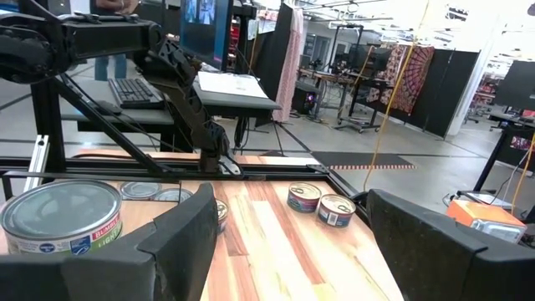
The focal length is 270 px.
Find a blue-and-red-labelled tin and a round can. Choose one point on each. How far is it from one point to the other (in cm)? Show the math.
Blue-and-red-labelled tin: at (337, 206), depth ≈ 65.9 cm
Round can: at (303, 192), depth ≈ 69.0 cm
Difference across the image ≈ 8.3 cm
Depth difference = 69.0 − 65.9 = 3.1 cm
Total distance = √(difference across the image² + depth difference²) = √(8.3² + 3.1²) = 8.9 cm
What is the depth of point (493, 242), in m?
0.063
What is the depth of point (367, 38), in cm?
543.8
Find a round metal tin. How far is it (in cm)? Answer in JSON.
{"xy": [136, 191], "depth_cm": 58.0}
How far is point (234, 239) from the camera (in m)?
0.548
